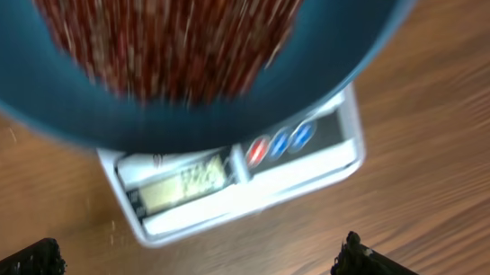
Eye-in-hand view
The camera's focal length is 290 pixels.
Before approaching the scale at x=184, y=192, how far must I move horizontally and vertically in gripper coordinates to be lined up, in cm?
Move the gripper 1.2 cm to the left and 2.9 cm down.

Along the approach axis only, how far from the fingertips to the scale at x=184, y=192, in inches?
I'd say 3.2 in.

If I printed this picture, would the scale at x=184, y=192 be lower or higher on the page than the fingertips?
The scale at x=184, y=192 is higher in the picture.

